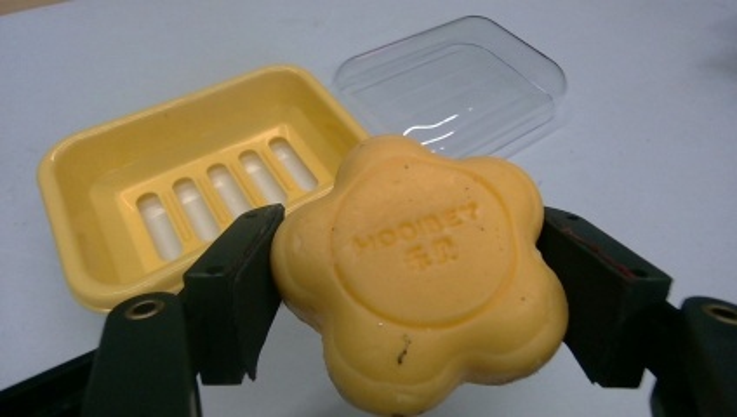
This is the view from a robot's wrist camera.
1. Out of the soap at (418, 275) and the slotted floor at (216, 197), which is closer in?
soap
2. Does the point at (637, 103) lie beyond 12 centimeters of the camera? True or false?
true
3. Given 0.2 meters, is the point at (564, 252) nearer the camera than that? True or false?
true
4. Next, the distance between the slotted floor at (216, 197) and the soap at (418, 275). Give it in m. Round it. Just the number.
0.14
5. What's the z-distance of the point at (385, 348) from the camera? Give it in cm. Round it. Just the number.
6
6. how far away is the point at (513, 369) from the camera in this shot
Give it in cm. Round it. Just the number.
6
